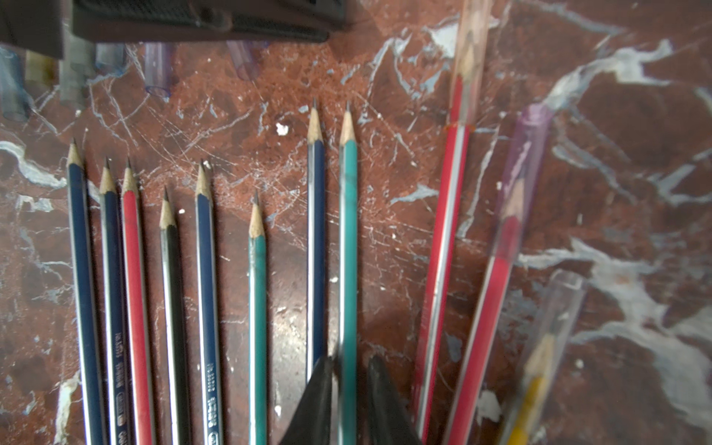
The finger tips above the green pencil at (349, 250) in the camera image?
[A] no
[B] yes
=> [A] no
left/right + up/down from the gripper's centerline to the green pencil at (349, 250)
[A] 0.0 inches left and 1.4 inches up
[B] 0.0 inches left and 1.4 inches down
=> [A] 0.0 inches left and 1.4 inches up
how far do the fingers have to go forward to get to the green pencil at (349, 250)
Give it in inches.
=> 0.8 inches
